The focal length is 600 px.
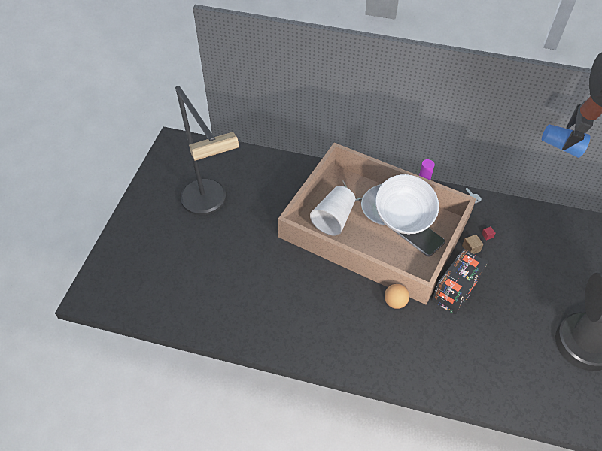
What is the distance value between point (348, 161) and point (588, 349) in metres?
0.743

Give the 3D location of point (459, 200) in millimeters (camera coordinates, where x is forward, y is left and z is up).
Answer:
(1533, -401, 64)

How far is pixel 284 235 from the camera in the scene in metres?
1.510

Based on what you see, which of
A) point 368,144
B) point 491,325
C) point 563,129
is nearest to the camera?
point 491,325

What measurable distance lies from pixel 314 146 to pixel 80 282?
1.006 m

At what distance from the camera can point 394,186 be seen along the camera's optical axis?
151.1 centimetres

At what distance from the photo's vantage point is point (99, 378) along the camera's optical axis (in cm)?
204.4

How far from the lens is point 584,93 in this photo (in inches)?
67.19

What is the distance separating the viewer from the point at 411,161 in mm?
2088

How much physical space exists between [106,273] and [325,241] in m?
0.534

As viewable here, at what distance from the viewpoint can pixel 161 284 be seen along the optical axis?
4.737 feet

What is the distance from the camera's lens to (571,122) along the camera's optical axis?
157.9 centimetres

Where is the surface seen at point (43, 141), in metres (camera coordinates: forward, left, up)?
(2.718, 1.158, 0.377)

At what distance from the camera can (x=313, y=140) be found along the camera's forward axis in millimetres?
2133

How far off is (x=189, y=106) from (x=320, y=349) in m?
0.603

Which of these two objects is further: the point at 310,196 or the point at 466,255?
the point at 310,196

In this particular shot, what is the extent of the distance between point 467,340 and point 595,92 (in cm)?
63.2

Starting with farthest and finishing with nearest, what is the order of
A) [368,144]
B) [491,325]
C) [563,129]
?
[368,144] → [563,129] → [491,325]

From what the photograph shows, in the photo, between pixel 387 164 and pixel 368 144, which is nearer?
pixel 387 164

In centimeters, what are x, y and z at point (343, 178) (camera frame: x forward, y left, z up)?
(164.8, -11.6, 12.8)

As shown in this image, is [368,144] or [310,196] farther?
[368,144]

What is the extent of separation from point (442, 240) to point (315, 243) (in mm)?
321

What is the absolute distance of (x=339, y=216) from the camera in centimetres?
147.2
